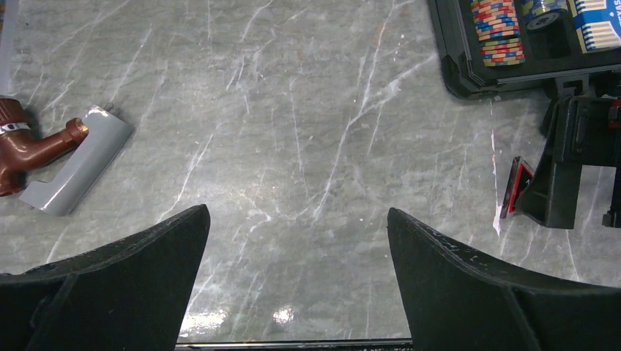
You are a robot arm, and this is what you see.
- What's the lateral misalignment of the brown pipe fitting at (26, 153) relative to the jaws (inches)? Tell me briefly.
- I'd say 9.9 inches to the left.
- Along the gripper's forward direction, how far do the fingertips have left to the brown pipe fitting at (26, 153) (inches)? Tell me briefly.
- Around 4.4 inches to go.
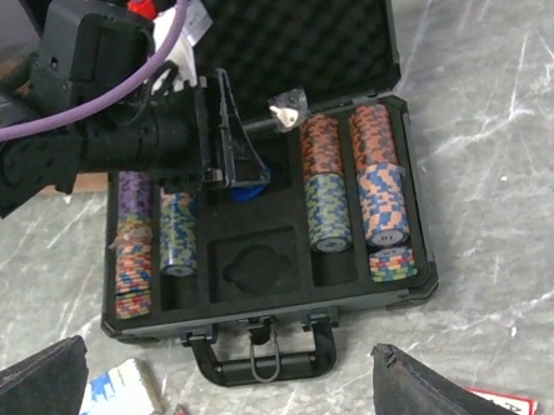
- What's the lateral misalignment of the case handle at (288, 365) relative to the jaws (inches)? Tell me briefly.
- I'd say 1.8 inches to the right.
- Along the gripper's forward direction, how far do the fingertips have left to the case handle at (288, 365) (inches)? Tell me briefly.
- Around 7.6 inches to go.
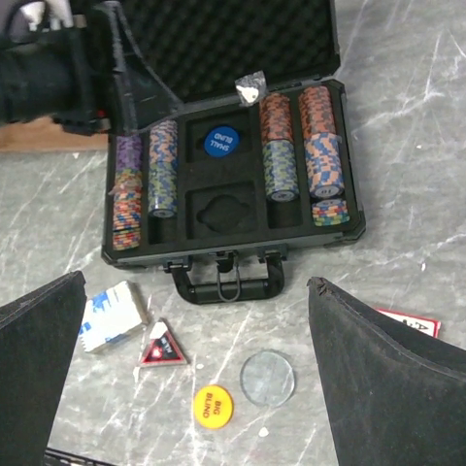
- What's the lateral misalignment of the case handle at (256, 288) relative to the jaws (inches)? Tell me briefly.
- I'd say 2.5 inches to the right.
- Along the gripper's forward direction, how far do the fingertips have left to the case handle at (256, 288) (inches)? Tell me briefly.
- Around 7.7 inches to go.
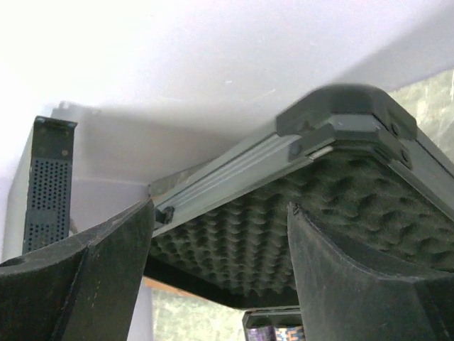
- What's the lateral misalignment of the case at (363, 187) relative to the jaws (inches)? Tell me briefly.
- I'd say 3.3 inches to the right.
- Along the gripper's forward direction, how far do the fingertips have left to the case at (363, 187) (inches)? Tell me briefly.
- Around 1.1 inches to go.
